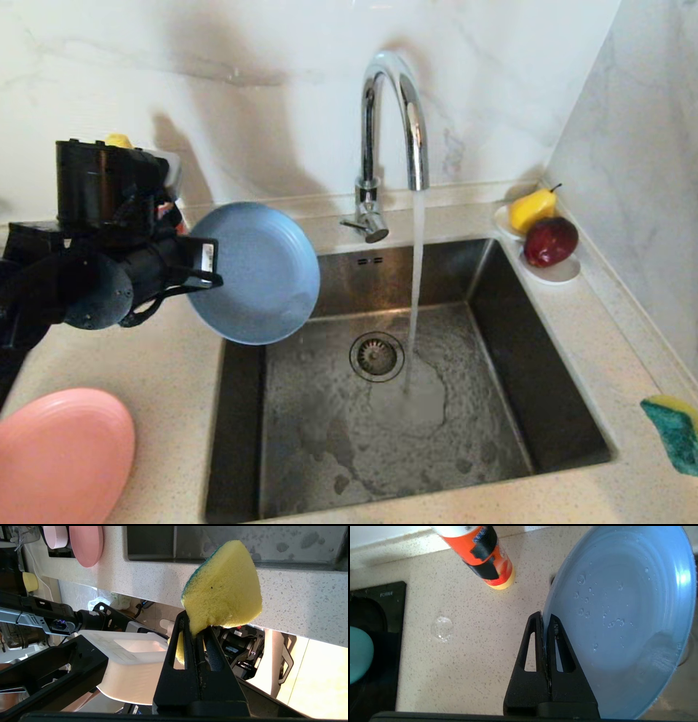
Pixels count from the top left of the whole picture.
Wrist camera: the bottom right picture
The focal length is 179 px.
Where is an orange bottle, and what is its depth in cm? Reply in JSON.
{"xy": [483, 555], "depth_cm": 20.5}
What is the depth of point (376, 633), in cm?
34.3
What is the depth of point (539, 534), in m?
0.321
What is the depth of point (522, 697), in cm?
7.4
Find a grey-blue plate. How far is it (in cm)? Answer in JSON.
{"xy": [619, 616], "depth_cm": 18.0}
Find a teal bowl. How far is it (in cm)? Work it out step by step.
Position in the image: (358, 657)
Edge pixels: (361, 630), (361, 677)
Size in pixels = 677 − 630 = 47 px
True size ≈ 8.6 cm
Distance = focal length × true size ÷ size in pixels = 179 × 8.6 ÷ 47 = 32.8 cm
